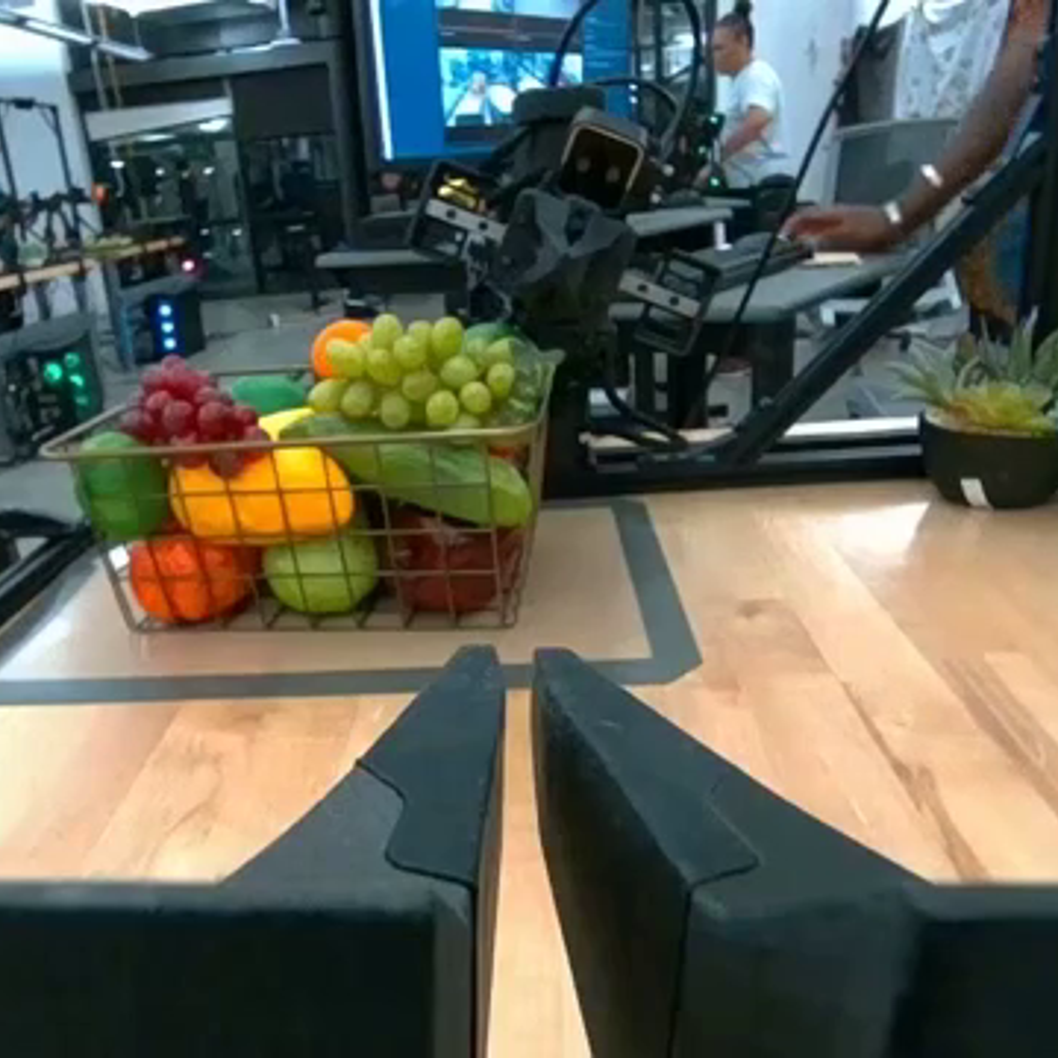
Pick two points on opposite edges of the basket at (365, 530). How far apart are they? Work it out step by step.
Real span: about 25.6 cm
Opposite edges: (90, 518), (536, 515)
Span in pixels = sqrt((536 - 90)^2 + (518 - 515)^2) = 446 px
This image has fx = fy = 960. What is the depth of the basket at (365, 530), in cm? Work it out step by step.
Distance = focal length * real span / span in pixels = 960 * 25.6 / 446 = 55.1 cm
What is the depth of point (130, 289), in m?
5.285
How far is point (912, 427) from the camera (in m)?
0.768
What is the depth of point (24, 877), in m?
0.374
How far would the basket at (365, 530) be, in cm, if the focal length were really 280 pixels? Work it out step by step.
Distance = focal length * real span / span in pixels = 280 * 25.6 / 446 = 16.1 cm
